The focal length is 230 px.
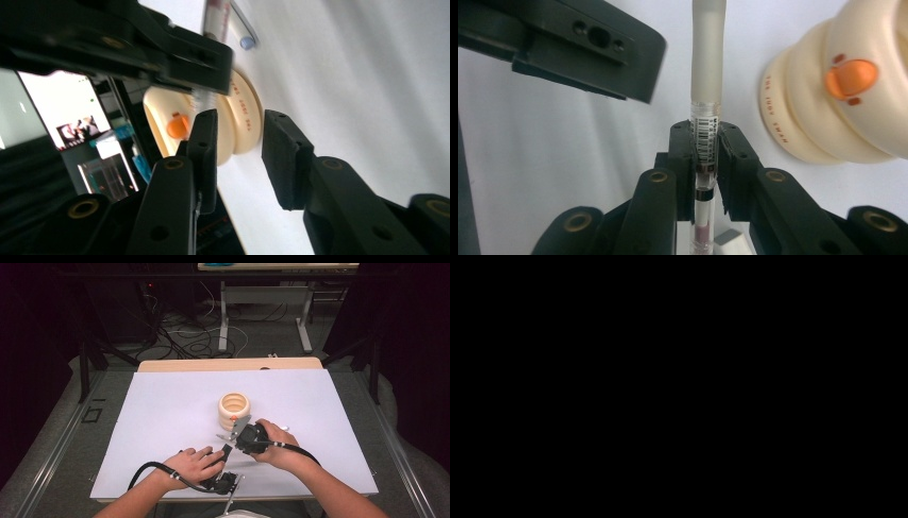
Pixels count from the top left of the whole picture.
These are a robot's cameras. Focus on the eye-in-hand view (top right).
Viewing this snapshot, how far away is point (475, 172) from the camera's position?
14.1 cm

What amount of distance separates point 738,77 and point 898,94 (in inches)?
4.31

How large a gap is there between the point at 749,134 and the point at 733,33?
0.297 ft

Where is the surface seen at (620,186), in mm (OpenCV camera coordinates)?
(-42, 41, 159)

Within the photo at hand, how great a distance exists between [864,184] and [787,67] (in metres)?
0.14

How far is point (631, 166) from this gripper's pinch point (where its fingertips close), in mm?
71

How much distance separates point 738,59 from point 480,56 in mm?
190

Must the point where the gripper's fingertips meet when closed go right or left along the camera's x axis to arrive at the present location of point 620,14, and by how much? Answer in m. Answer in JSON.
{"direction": "left", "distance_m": 0.027}

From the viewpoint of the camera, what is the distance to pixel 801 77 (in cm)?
14.2

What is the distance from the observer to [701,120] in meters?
0.08

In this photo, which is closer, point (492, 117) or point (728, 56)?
point (492, 117)

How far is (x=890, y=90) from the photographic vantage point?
0.10 meters

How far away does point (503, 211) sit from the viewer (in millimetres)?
141

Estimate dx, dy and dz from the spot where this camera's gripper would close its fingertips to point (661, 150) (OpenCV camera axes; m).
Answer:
(-0.024, 0.011, 0.057)

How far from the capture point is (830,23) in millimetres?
133

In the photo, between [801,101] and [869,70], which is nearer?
[869,70]

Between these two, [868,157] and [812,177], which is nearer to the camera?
[868,157]

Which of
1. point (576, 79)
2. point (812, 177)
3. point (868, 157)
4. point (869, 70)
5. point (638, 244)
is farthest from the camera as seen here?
point (812, 177)

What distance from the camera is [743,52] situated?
0.20 metres

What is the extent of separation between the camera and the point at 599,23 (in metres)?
0.06

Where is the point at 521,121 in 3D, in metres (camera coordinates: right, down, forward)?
(-0.107, -0.004, 0.152)

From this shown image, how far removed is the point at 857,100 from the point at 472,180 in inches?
8.65

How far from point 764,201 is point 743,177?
0.037 feet

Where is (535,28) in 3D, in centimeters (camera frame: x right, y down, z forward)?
(-3.5, -2.3, 5.5)

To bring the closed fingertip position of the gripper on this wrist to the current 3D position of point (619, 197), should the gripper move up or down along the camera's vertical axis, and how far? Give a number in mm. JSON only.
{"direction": "down", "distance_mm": 41}

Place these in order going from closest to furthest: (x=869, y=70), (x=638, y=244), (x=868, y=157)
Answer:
(x=638, y=244)
(x=869, y=70)
(x=868, y=157)

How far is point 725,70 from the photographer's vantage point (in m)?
0.19
